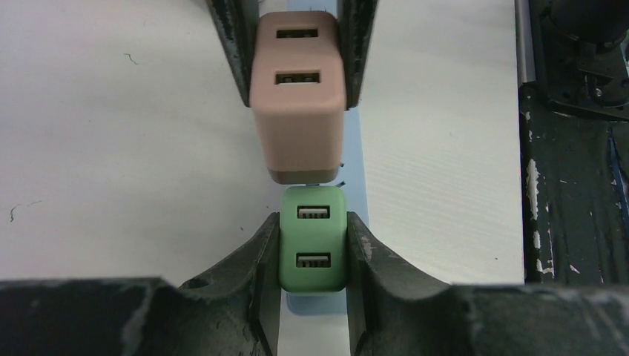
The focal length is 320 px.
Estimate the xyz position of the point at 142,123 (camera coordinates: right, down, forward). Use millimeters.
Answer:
(-125, -39, 225)

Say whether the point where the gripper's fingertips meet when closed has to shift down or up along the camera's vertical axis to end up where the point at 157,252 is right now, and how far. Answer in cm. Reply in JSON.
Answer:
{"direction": "down", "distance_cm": 2.4}

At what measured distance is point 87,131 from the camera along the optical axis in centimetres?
21.9

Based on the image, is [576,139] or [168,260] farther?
[576,139]

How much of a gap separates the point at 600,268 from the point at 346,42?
217 mm

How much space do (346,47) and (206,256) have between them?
0.480 ft

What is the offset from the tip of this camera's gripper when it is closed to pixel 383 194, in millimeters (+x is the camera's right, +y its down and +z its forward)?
(44, -8, 61)

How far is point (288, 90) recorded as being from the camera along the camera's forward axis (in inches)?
3.34

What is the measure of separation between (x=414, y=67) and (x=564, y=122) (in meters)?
0.12

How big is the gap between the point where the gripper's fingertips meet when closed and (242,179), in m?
0.08

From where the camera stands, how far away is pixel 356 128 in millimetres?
209

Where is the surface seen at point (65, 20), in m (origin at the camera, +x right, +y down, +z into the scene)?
(-0.214, -0.134, 0.267)

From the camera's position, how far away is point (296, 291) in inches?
4.47

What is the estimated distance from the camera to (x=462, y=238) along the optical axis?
0.20 metres

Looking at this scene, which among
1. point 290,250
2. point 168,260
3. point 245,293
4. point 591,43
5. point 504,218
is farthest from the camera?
point 591,43

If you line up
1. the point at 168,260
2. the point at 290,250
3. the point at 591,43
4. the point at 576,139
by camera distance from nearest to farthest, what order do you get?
the point at 290,250
the point at 168,260
the point at 576,139
the point at 591,43

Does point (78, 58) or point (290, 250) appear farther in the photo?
point (78, 58)

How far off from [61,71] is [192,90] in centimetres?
10.2

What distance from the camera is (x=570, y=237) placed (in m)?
0.20

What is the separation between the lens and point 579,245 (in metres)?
0.20

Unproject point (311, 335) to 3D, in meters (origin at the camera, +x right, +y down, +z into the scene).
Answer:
(-0.004, 0.083, 0.170)

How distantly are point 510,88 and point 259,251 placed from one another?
25.9cm

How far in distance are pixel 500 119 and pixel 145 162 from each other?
0.26 meters

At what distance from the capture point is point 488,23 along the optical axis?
0.978 ft

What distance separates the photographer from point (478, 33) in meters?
0.29

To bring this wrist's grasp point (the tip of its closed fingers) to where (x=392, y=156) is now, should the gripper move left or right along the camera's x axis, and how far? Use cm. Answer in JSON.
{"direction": "right", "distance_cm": 5.3}
